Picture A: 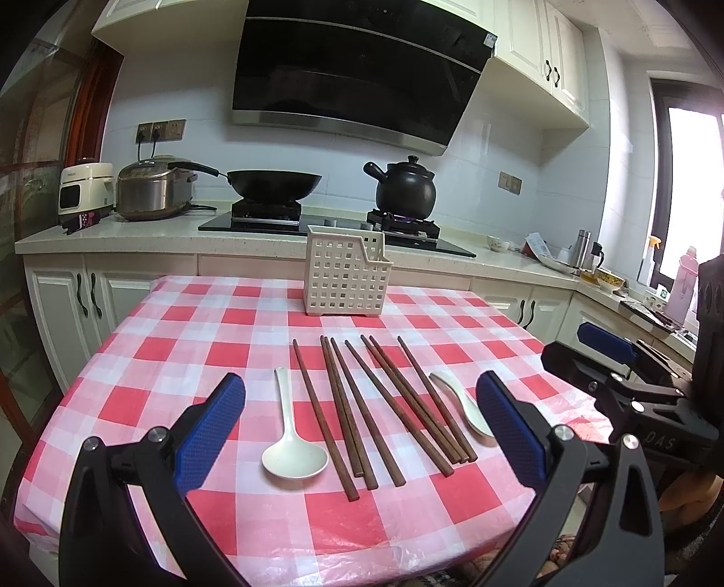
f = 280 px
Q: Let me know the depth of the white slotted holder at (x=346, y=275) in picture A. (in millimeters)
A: 475 millimeters
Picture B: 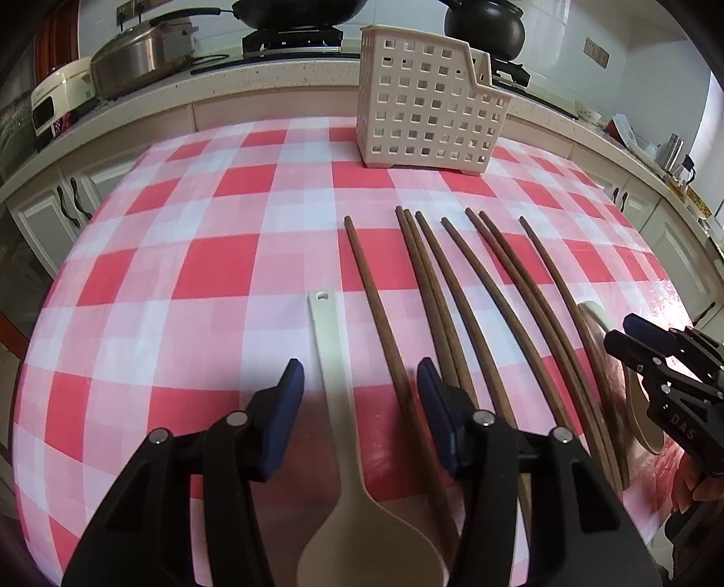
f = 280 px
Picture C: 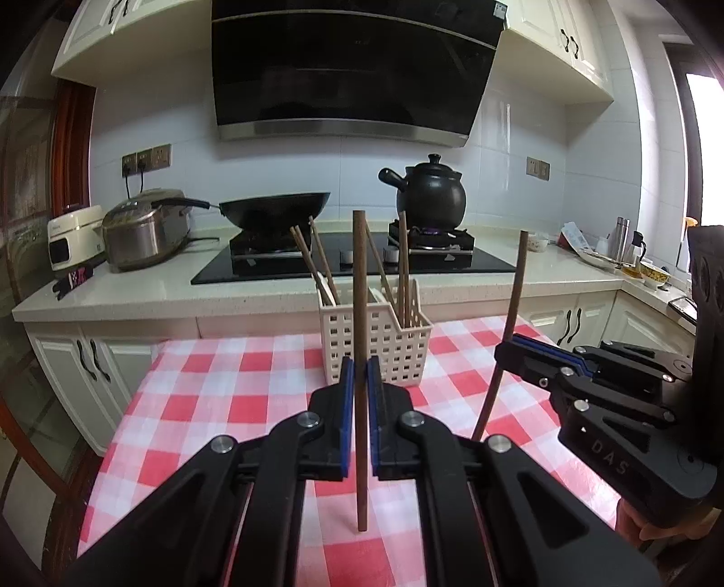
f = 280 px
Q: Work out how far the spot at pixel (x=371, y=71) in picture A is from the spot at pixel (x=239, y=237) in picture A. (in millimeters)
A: 779 millimeters
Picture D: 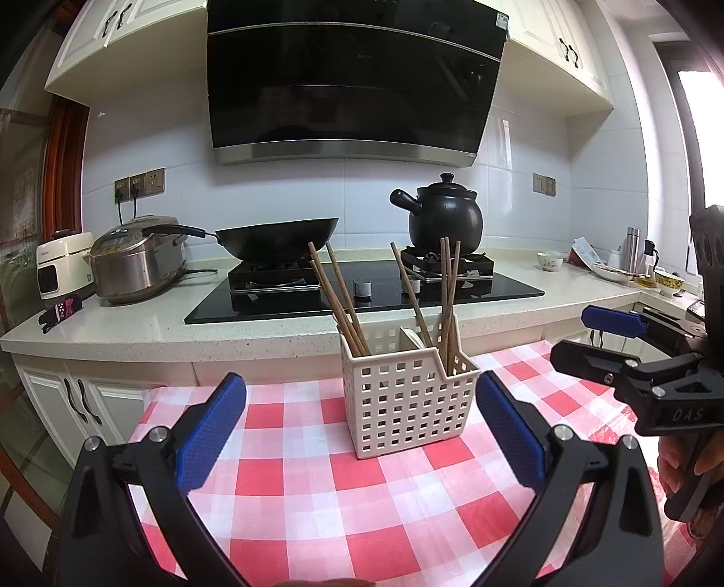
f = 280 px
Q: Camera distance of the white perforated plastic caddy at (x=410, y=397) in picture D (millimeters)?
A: 271 millimeters
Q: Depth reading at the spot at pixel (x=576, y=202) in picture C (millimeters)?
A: 1085 millimeters
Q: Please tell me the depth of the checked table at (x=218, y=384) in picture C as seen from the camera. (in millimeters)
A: 385 millimeters
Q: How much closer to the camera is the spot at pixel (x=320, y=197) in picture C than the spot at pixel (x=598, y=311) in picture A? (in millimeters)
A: 154 millimeters
